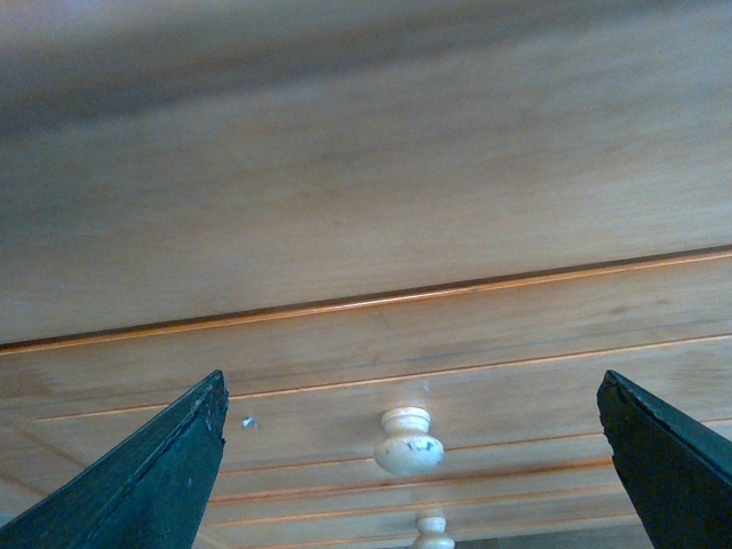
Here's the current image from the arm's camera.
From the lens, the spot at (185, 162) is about 0.079 m away.
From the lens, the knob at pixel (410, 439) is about 0.157 m away.
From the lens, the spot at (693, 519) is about 0.074 m away.
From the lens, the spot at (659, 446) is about 0.080 m away.
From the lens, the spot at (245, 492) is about 0.223 m away.
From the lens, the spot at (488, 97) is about 0.073 m away.
